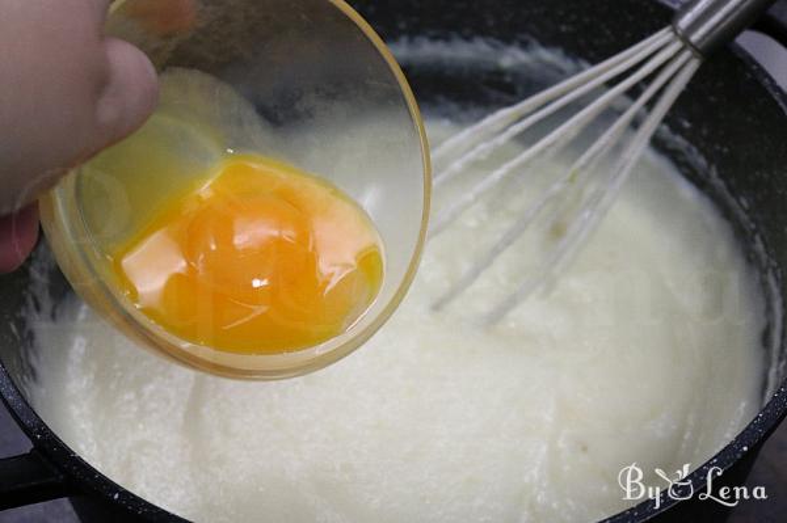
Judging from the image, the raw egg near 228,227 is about 8.2 cm long.
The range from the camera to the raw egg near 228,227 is 41.4 cm.
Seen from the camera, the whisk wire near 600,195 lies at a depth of 52.2 cm.
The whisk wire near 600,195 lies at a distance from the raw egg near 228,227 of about 16.1 cm.
